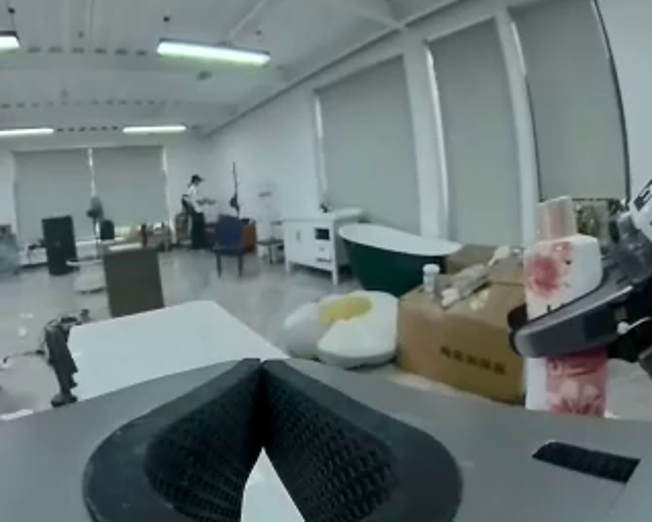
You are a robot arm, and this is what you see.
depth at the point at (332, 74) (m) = 3.63
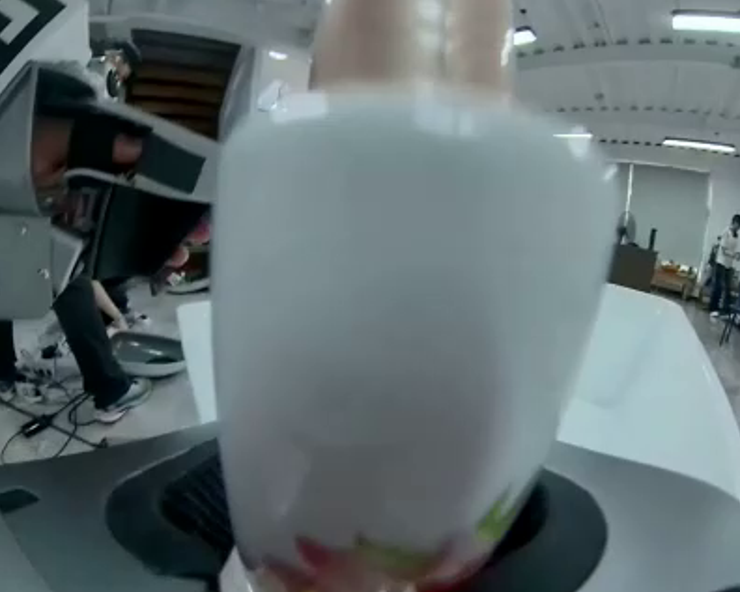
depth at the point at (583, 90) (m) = 2.92
